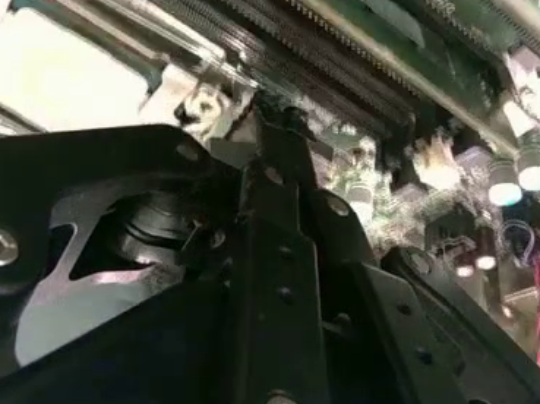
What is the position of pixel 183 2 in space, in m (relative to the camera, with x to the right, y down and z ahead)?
(-0.021, -0.048, 0.135)

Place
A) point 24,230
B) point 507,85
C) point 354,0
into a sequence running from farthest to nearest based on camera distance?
point 507,85
point 354,0
point 24,230

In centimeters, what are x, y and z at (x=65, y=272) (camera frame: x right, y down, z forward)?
(-3.5, 1.2, 9.8)

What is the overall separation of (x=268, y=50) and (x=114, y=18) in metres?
0.039

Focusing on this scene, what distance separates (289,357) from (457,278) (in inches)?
5.41

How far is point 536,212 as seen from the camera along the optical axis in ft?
0.555

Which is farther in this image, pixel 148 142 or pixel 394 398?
pixel 148 142

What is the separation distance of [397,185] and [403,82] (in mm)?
26

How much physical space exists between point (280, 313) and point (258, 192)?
0.037 metres

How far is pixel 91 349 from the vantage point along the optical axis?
0.068 metres

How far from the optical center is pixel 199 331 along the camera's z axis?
0.078 m

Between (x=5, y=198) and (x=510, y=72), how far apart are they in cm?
11.1

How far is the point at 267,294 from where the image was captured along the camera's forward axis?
81 mm

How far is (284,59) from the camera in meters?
0.144

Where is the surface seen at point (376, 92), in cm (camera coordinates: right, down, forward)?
(2.7, -2.8, 14.7)

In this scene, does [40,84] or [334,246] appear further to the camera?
[40,84]

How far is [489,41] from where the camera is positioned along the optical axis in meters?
0.132

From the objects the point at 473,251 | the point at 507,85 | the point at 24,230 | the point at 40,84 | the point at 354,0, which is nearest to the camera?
the point at 24,230

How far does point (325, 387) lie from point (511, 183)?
107 millimetres

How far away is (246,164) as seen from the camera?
4.89 inches

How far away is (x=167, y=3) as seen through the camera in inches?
5.37

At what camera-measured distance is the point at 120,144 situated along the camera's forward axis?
0.337 feet
